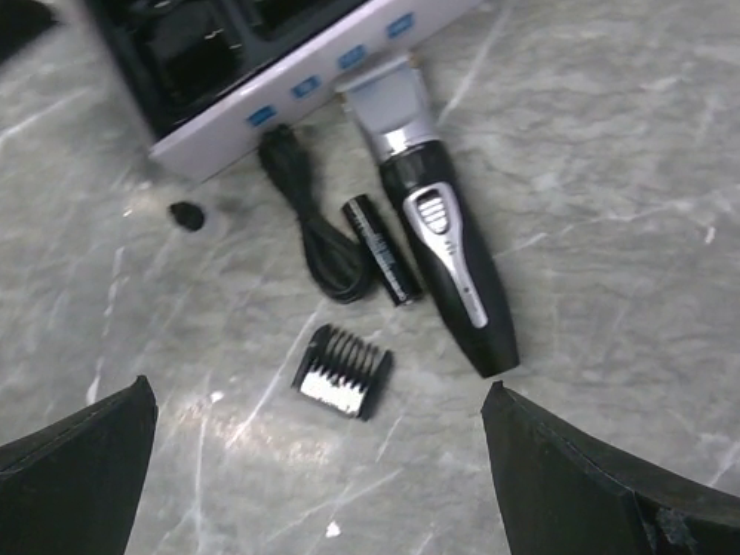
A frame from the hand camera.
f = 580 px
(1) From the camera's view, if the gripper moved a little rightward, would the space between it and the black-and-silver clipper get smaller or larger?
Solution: smaller
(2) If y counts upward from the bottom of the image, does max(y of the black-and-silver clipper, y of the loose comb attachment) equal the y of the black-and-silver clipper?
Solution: yes
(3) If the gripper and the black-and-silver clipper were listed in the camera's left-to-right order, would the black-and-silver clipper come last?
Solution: yes
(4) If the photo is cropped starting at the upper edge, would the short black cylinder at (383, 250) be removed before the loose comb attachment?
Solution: yes
